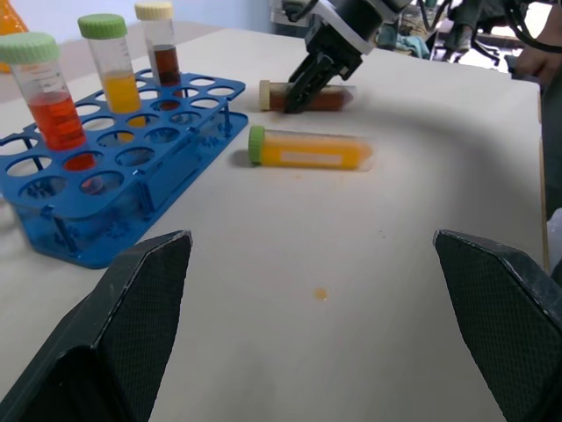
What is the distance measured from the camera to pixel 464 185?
302mm

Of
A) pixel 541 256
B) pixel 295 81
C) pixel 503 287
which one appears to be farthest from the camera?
pixel 295 81

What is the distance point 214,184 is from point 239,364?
167 millimetres

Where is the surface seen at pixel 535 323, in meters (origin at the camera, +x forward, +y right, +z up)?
(0.062, 0.046, -0.020)

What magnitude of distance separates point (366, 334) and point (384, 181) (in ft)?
0.514

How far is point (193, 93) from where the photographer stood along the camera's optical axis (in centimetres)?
39.5

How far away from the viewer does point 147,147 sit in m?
0.261

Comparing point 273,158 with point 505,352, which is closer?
point 505,352

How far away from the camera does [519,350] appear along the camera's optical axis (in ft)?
0.217

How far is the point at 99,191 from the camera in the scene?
22.4 centimetres

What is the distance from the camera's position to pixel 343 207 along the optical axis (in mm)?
278

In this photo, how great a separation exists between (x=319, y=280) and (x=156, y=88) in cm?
26.5

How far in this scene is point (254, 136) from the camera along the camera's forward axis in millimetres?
310

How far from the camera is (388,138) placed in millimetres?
369

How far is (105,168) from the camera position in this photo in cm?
23.8

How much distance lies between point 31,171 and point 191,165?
0.124 meters

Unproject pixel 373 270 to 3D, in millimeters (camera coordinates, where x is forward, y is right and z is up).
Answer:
(225, 59, -38)

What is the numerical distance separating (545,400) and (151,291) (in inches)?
3.11

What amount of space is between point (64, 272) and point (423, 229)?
0.251 m

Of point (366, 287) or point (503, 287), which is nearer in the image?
point (503, 287)

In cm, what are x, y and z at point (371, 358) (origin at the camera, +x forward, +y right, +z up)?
(17.8, 4.6, -7.6)

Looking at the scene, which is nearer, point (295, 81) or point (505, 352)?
point (505, 352)

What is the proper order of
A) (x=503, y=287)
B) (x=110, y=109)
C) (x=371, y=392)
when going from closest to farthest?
(x=503, y=287) → (x=371, y=392) → (x=110, y=109)
